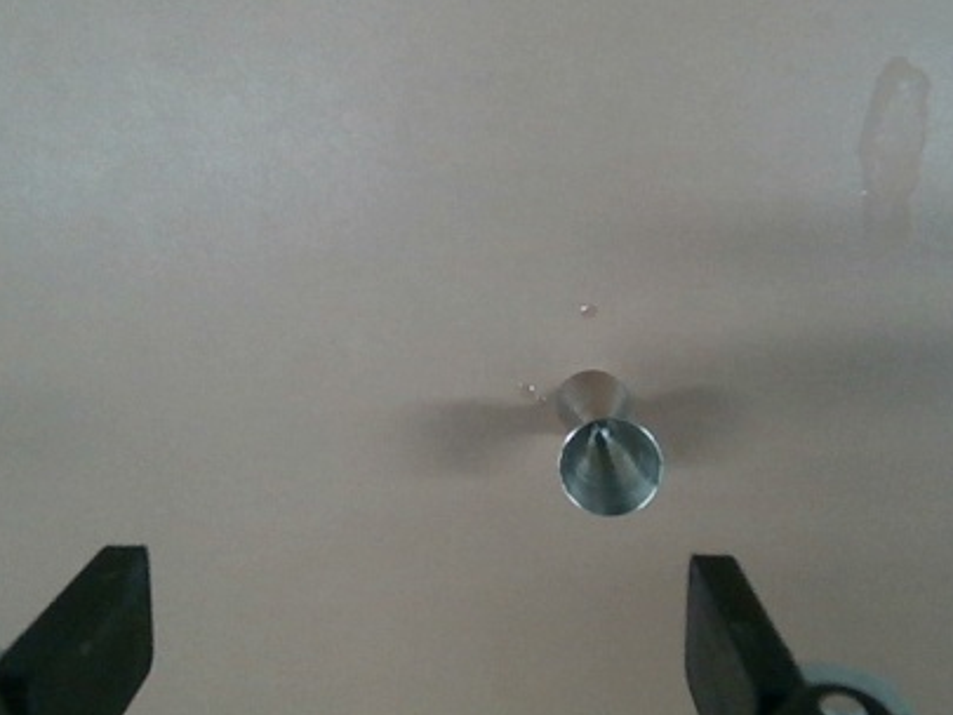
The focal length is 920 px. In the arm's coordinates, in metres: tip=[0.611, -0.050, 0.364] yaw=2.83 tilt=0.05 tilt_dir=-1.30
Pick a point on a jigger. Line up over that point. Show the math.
Jigger: pixel (610, 464)
Spot straight below the gripper: (481, 332)
Error right in the picture ≈ 0.062 m
Error up in the picture ≈ -0.050 m
Picture right, in the arm's axes = (cos(yaw), sin(yaw)) = (cos(2.83), sin(2.83)) = (-0.952, 0.307)
Picture up, in the arm's axes = (-sin(yaw), cos(yaw)) = (-0.307, -0.952)
Move = error right × picture right + error up × picture up = 0.062 × (-0.952, 0.307) + (-0.050) × (-0.307, -0.952) = (-0.044, 0.067) m
New position = tip + move = (0.611, -0.050) + (-0.044, 0.067) = (0.567, 0.017) m
Distance to move = √((-0.044)² + 0.067²) = 0.080 m
Already lined up (within 0.02 m)? 0.080 ≥ 0.02, so no
